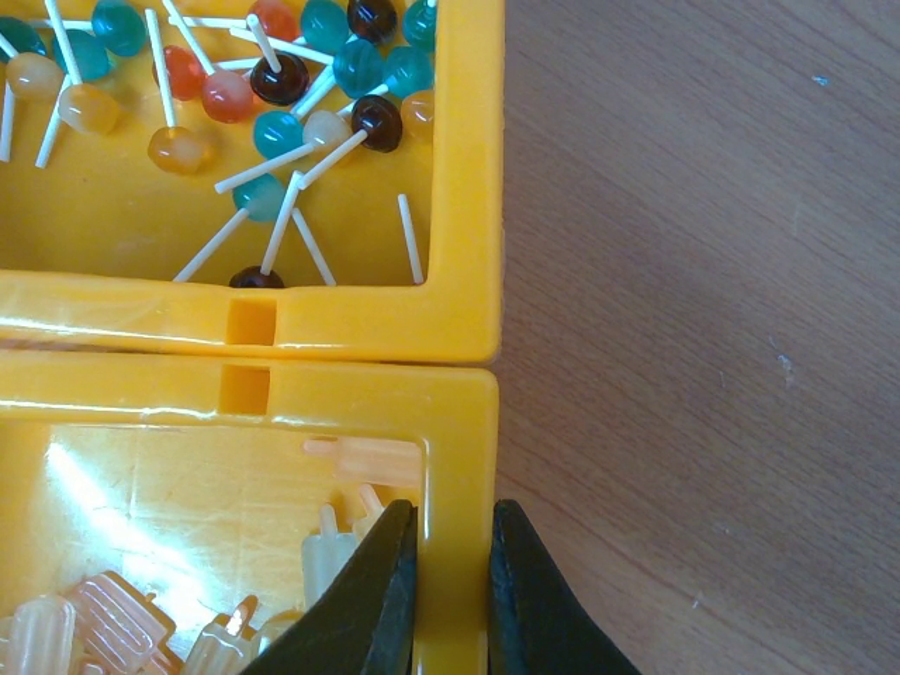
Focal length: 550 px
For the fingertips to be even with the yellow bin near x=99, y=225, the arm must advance 9 centimeters.
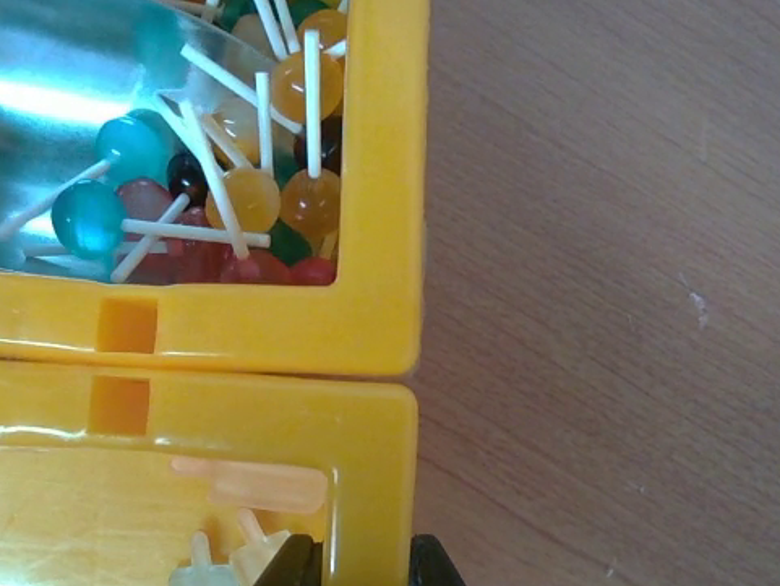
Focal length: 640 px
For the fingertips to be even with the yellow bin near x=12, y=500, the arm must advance 4 centimeters.
